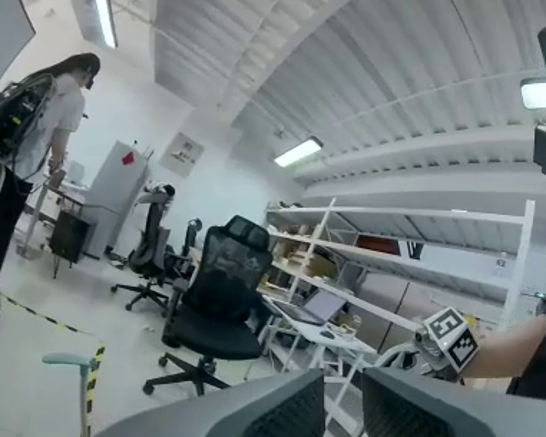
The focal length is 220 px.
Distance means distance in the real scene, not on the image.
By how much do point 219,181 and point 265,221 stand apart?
1.129m

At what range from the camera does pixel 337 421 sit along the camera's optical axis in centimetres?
121.1

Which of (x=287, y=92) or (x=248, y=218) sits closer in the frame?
(x=287, y=92)

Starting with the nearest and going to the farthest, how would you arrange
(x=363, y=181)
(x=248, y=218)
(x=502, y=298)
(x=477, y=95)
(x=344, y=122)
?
(x=502, y=298), (x=477, y=95), (x=344, y=122), (x=363, y=181), (x=248, y=218)

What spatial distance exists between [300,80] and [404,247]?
4.076 m

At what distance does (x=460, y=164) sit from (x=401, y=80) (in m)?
1.191

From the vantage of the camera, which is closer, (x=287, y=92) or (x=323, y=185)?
(x=287, y=92)

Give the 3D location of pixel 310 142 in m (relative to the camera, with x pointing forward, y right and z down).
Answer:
(2.741, 0.435, -0.973)

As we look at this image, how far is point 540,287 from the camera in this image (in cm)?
132.0

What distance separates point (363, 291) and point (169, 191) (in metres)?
3.366

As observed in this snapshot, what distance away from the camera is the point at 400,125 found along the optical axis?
2.171m

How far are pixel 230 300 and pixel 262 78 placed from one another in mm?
2497

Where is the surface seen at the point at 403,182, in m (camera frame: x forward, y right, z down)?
(2.568, 1.692, -0.552)

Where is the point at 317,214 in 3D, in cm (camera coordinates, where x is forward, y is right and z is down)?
(302.2, 61.2, -7.1)

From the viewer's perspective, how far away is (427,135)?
6.532ft

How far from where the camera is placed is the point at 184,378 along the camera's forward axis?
3.834 ft

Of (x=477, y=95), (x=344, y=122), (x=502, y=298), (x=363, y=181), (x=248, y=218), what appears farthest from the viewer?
(x=248, y=218)

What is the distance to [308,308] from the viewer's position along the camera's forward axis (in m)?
1.602

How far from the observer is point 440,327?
246 millimetres

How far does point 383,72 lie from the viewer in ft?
5.766

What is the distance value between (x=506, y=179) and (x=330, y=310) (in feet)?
7.114

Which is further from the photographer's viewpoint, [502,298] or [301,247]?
[301,247]

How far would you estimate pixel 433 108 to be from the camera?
1.689 metres
